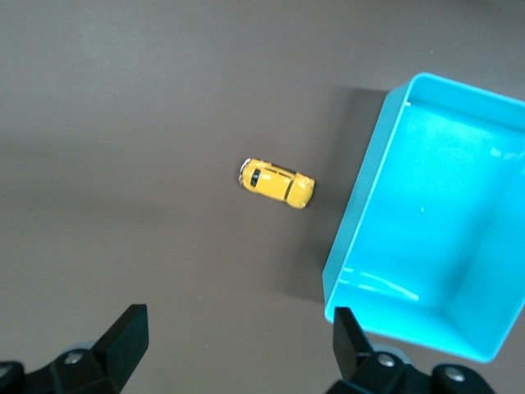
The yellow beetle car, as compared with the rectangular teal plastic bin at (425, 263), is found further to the left in the image.
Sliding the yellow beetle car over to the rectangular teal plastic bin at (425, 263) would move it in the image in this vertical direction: down.
